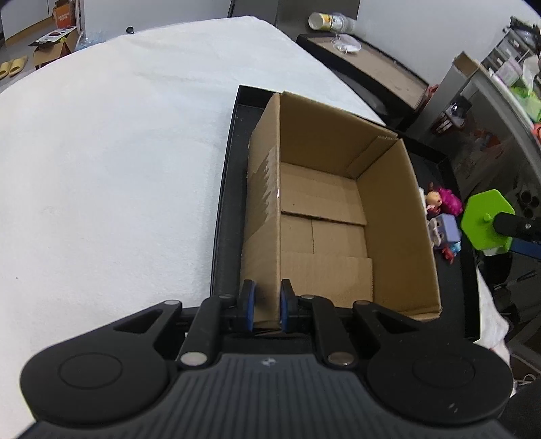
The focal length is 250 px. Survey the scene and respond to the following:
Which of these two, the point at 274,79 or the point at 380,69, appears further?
the point at 380,69

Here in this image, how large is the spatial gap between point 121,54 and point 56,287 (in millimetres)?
423

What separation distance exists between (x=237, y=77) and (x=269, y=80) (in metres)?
0.056

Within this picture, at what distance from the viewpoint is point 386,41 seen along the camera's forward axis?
0.686 metres

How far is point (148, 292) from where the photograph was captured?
0.206 metres

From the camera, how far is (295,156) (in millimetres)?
270

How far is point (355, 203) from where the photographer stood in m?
0.283

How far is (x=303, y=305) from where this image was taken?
0.105m

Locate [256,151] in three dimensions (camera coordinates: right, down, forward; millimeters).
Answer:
(-10, -67, 220)

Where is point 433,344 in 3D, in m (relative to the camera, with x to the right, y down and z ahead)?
(0.049, 0.036, 0.057)

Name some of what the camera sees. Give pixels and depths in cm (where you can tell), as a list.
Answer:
- open cardboard box (324,216): 26.2 cm
- black tray (223,216)
- white-covered table (118,169): 24.6 cm

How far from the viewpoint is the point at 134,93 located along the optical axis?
30.0 cm

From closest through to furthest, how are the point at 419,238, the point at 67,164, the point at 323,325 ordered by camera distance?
the point at 323,325 < the point at 419,238 < the point at 67,164

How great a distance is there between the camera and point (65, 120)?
0.249 m

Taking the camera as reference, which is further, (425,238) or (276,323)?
(425,238)

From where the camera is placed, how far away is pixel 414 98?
59.8 centimetres

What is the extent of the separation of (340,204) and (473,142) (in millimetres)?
629

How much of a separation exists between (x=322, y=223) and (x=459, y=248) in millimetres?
265
